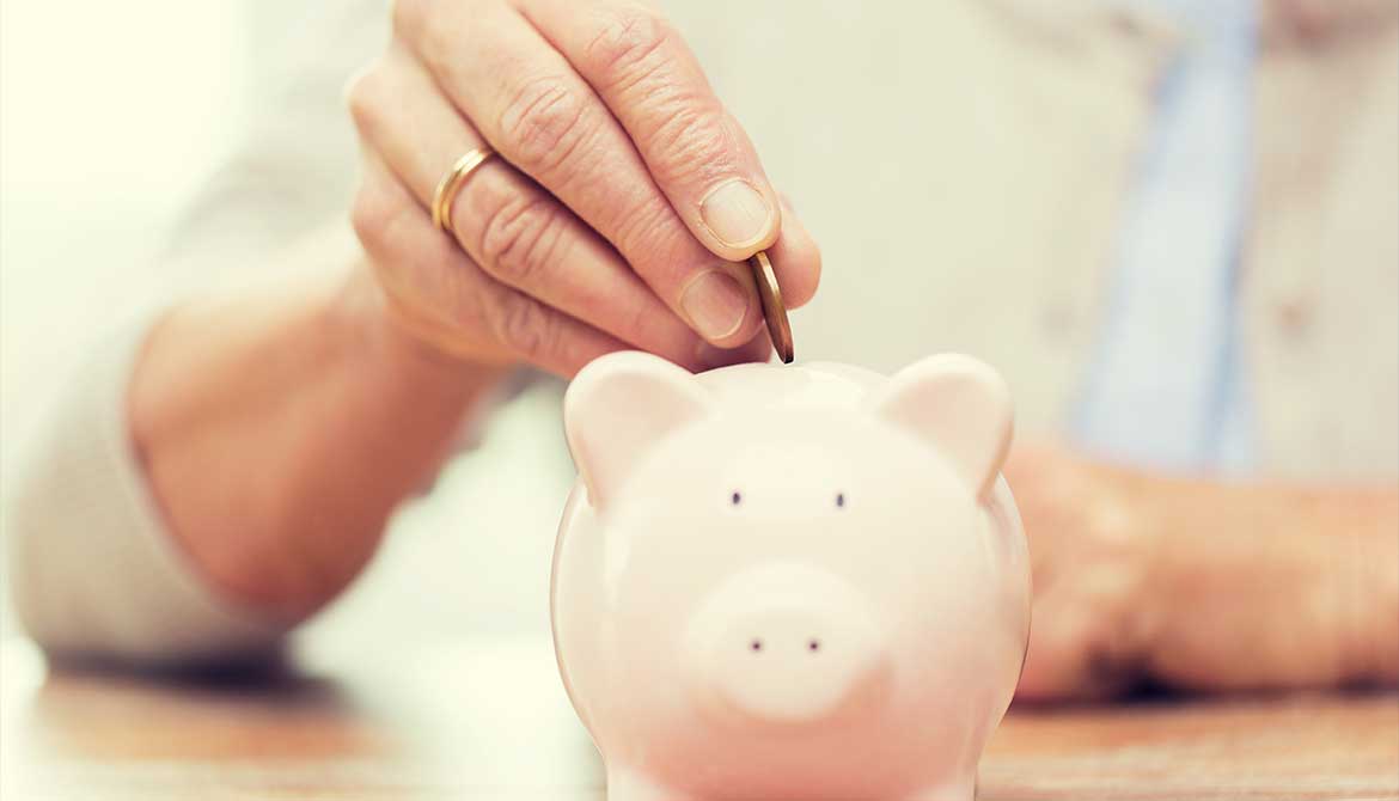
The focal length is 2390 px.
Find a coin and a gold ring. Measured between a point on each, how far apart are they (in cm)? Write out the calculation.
Coin: at (773, 305), depth ~ 48.0 cm
Gold ring: at (454, 184), depth ~ 51.5 cm
Offset in the image plane ~ 7.3 cm
Depth offset = 51.5 - 48.0 = 3.5 cm
Straight-line distance = sqrt(offset in the image plane**2 + depth offset**2) = sqrt(7.3**2 + 3.5**2) = 8.1 cm
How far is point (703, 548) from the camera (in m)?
0.43
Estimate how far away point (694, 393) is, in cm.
44.4
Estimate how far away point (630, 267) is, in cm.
50.0
